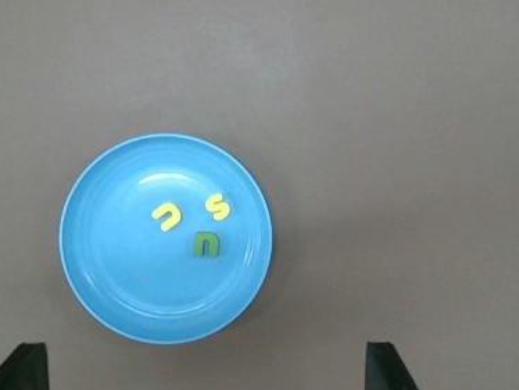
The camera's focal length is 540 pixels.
Q: By how much should the gripper move forward to bring its tips level with the blue plate @ 165,226? Round it.
A: 35cm.
Q: Which way should the end effector shift to line up with the blue plate @ 165,226, left or right?
A: Left.
